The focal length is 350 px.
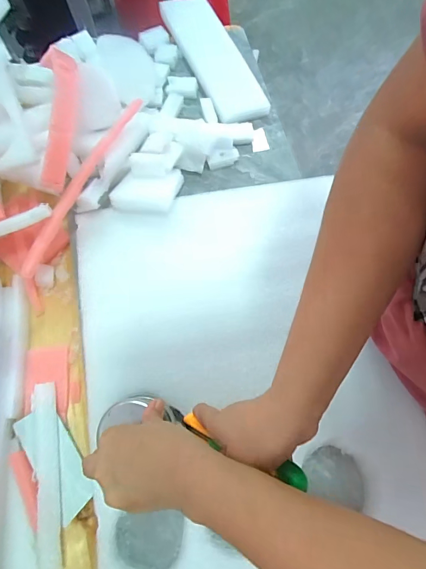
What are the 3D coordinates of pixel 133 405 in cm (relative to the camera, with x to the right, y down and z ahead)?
(-8.2, 12.5, 35.8)

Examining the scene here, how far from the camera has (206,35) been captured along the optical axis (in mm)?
854

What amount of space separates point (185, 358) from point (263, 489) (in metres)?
0.20

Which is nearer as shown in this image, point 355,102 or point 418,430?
point 418,430

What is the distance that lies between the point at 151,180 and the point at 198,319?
204 millimetres

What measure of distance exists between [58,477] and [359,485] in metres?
0.33

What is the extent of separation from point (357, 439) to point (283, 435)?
188mm

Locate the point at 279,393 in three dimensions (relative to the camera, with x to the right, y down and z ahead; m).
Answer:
(0.050, 0.082, 0.260)

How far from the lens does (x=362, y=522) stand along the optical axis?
0.681ft

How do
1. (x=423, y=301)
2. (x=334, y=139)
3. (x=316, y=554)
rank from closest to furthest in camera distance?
(x=316, y=554) < (x=423, y=301) < (x=334, y=139)

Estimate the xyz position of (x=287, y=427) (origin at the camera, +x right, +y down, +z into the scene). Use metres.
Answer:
(0.054, 0.103, 0.249)

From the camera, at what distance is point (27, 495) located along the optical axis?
370 mm

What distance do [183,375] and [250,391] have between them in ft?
0.26

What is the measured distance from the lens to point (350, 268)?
22.7 centimetres

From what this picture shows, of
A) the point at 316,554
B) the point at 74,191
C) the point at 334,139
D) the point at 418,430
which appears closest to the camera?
the point at 316,554

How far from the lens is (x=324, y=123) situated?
1.51 metres

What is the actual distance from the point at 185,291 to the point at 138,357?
3.91 inches

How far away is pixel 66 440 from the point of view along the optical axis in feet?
1.33

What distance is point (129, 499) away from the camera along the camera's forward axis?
0.845ft

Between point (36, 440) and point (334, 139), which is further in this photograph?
point (334, 139)

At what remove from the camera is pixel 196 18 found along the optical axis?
78.2cm

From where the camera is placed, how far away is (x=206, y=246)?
0.46 m

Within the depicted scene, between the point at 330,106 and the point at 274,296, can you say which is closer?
the point at 274,296
